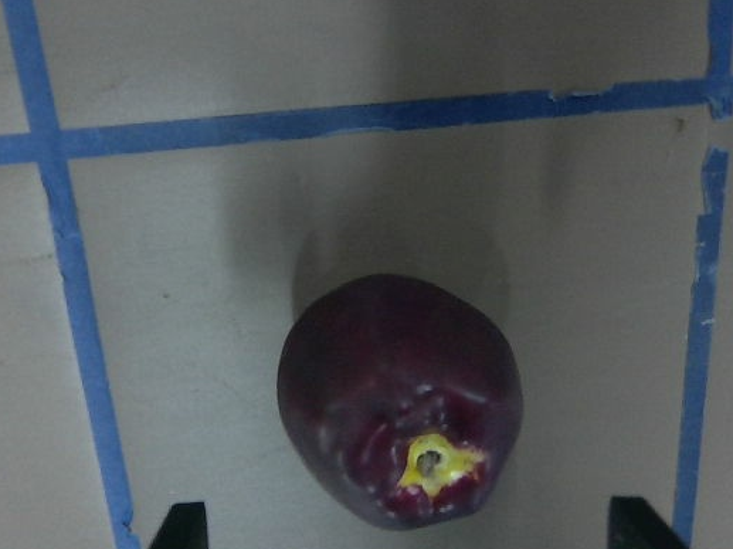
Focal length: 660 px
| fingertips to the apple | 3 centimeters |
